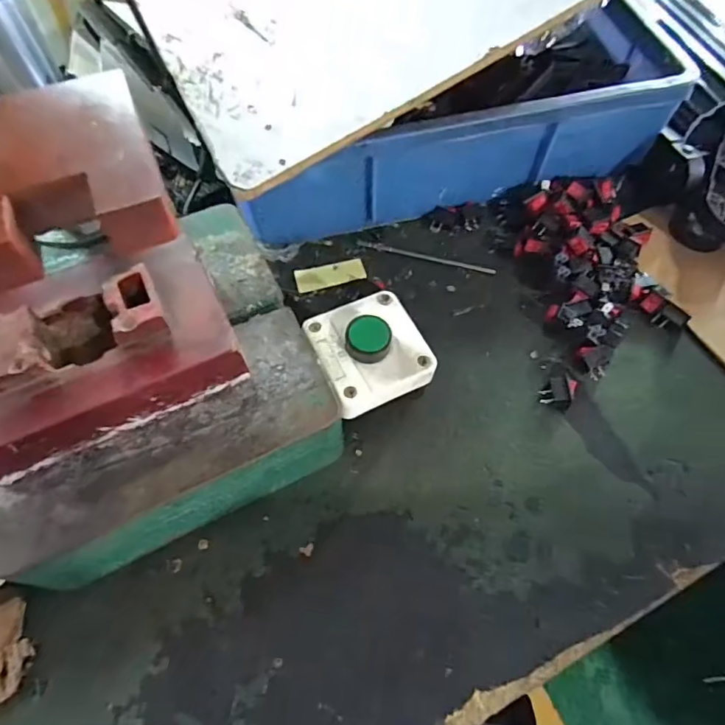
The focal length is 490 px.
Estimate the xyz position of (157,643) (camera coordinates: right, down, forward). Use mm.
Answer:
(-118, 162, 285)

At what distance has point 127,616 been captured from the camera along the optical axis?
29.1 centimetres

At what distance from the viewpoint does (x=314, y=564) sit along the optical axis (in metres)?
0.30

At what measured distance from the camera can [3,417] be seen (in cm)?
23.9

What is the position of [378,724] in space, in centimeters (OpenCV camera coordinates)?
(0.9, 19.5, 26.7)

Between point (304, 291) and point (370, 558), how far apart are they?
0.21 m

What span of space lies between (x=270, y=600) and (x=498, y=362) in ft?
0.74

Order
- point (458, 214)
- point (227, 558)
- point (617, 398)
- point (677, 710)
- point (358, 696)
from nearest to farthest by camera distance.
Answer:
point (358, 696)
point (227, 558)
point (617, 398)
point (458, 214)
point (677, 710)

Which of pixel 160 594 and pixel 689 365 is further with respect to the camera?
pixel 689 365

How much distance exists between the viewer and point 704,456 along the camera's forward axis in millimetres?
332

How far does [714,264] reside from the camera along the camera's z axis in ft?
1.33

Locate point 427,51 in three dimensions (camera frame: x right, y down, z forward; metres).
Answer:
(0.038, -0.180, 0.287)

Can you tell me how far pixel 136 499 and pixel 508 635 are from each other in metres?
0.22

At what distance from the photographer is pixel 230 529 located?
0.32 metres

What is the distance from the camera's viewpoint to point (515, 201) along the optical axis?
434 millimetres

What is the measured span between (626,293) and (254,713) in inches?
14.71

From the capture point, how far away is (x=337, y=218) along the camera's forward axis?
1.366 ft

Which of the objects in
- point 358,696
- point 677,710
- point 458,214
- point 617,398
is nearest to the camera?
point 358,696

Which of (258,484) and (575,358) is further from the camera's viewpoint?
(575,358)

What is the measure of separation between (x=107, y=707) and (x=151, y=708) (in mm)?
23

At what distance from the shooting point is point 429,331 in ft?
1.26

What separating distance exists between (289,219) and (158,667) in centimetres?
31.9
